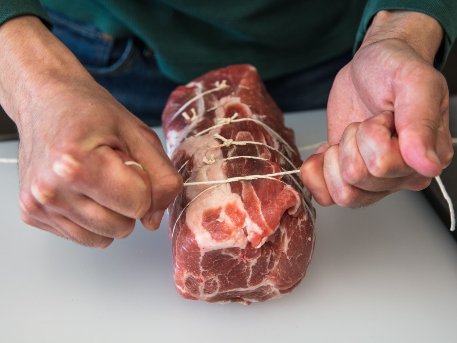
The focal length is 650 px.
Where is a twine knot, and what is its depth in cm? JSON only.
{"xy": [228, 141], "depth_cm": 46.6}
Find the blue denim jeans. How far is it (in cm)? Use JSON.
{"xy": [155, 86], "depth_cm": 66.1}
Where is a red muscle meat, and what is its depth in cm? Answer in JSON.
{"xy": [235, 211], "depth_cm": 43.0}
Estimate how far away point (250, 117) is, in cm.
50.3
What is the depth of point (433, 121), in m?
0.386
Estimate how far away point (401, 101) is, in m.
0.403
